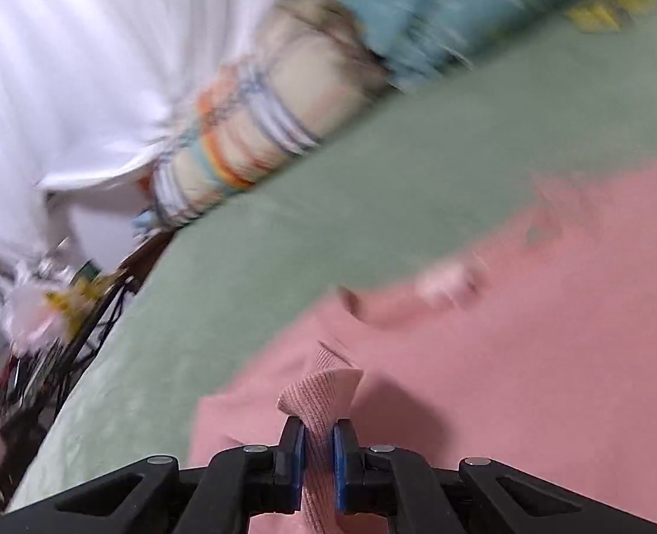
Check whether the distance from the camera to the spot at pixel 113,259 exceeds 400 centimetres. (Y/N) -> N
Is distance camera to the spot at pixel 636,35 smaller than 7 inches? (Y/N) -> N
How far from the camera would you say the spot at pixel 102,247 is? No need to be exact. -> The spot at pixel 102,247 sits about 202 centimetres away.
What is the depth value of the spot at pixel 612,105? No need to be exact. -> Roughly 34 centimetres.
